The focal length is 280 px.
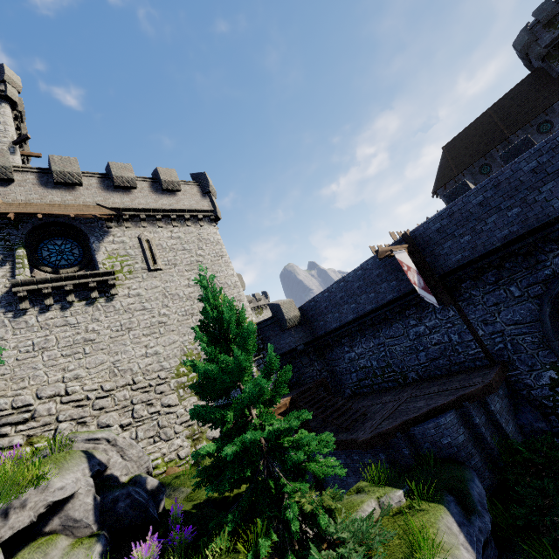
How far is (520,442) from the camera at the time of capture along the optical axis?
1061 centimetres

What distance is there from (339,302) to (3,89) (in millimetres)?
31560

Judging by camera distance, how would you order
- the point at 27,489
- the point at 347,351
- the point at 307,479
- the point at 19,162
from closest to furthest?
the point at 27,489 → the point at 307,479 → the point at 347,351 → the point at 19,162

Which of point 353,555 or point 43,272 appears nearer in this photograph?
point 353,555

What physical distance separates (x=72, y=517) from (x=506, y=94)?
50.4m

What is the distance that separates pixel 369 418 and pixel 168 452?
9.24 m

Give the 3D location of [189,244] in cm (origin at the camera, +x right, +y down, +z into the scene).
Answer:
(-623, -246, 1945)

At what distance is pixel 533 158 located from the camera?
33.7ft

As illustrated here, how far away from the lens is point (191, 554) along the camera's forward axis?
6.53 m

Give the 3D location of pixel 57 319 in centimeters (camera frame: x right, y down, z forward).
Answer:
(-1062, 190, 1335)

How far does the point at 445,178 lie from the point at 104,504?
44309mm

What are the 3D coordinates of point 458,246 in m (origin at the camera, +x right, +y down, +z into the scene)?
(7.99, -1.46, 12.45)

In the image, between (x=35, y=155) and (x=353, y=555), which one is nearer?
(x=353, y=555)

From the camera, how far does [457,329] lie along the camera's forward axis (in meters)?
13.4

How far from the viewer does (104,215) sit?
648 inches

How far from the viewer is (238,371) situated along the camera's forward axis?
7.90 metres

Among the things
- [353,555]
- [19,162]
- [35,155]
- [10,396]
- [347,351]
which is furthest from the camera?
[35,155]

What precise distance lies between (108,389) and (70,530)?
274 inches

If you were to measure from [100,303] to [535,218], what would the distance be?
1978 cm

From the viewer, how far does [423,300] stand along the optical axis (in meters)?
14.4

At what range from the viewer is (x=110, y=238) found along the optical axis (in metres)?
16.6

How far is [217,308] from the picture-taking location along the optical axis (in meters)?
9.09

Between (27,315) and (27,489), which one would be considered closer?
(27,489)
